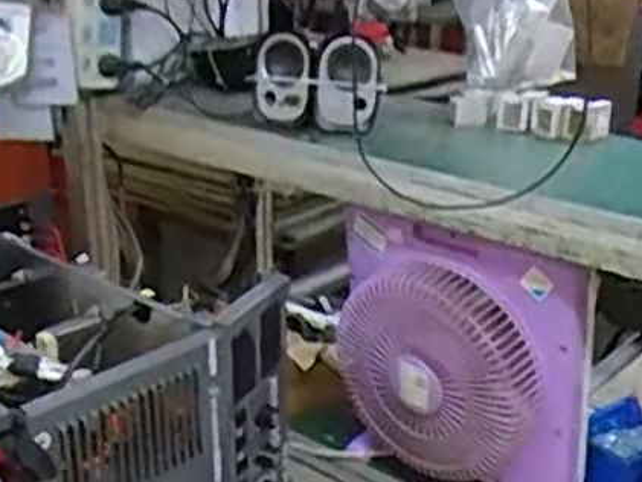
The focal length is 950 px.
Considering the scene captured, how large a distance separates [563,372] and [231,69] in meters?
0.596

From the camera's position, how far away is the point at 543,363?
988 millimetres

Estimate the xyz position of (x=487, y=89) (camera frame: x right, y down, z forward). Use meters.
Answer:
(0.211, -0.193, 1.191)

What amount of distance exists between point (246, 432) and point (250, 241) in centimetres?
62.6

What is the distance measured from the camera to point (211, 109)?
134.9 centimetres

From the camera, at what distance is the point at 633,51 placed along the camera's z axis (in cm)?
138.0

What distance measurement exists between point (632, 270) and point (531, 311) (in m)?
0.135

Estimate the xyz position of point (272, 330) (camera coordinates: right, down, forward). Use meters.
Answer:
(-0.052, 0.096, 1.019)

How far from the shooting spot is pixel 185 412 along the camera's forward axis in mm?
897

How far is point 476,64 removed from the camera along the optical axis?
1185 mm

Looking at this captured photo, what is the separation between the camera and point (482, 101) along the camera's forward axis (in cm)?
118.4

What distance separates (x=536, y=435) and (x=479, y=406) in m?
0.069

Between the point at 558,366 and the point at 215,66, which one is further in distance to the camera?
the point at 215,66

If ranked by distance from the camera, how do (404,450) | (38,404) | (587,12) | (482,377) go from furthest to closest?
(587,12) → (404,450) → (482,377) → (38,404)

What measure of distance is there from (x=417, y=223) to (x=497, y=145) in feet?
0.695

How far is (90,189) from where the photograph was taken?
124.2 centimetres

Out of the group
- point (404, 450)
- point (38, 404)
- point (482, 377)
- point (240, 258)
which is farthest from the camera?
point (240, 258)

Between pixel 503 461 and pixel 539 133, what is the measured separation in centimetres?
38.8

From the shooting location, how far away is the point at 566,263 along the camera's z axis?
0.921 meters

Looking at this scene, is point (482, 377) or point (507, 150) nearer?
point (482, 377)

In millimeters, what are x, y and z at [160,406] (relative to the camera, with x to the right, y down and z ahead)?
(-146, 151, 874)

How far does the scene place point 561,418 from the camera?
40.19 inches

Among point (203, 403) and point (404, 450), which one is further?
point (404, 450)
